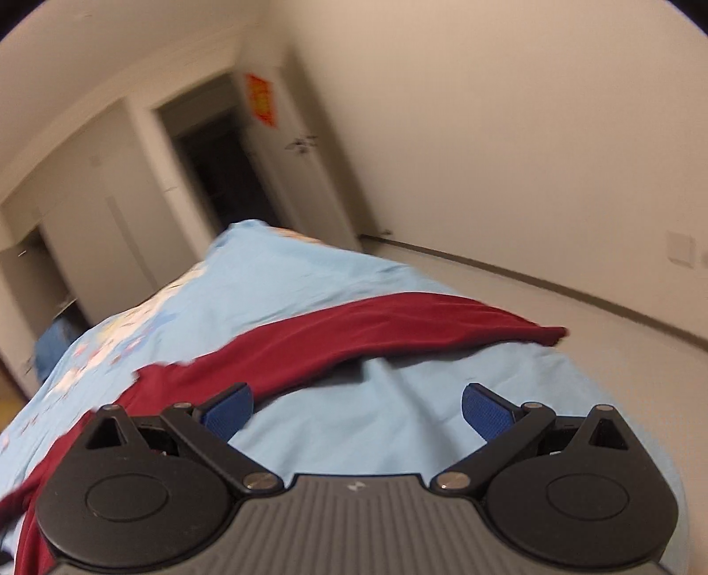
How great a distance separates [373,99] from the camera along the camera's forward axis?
164.0cm

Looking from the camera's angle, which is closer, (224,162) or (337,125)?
(337,125)

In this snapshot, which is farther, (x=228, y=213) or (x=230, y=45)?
(x=228, y=213)

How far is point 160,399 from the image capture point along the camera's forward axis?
0.309 meters

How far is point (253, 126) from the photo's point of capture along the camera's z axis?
3.449m

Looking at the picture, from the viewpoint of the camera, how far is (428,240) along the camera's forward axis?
6.540 feet

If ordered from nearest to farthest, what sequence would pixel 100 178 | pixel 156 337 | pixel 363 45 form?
pixel 156 337 → pixel 363 45 → pixel 100 178

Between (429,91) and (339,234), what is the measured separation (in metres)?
1.296

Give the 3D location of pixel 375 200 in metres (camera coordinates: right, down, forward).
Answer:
(0.148, -0.738, 2.292)

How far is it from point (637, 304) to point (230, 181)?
4.269 m

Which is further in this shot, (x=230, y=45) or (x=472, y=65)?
(x=230, y=45)

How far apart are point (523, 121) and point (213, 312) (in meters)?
1.164

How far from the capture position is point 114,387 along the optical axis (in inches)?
19.25

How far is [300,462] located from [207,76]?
3.201m

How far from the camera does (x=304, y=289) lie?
41.1cm

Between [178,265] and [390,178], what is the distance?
1917mm

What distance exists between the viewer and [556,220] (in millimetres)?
1078

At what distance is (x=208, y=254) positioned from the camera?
4.781 ft

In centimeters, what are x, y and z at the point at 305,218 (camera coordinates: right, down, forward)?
(-44.7, -76.2, 287.8)

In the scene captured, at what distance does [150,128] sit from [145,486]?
3.142 m

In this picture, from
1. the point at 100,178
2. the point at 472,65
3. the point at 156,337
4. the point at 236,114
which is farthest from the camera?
the point at 236,114

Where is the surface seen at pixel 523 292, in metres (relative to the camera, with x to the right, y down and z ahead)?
(0.770, -0.046, 1.368)

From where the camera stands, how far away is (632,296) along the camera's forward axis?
2.888ft
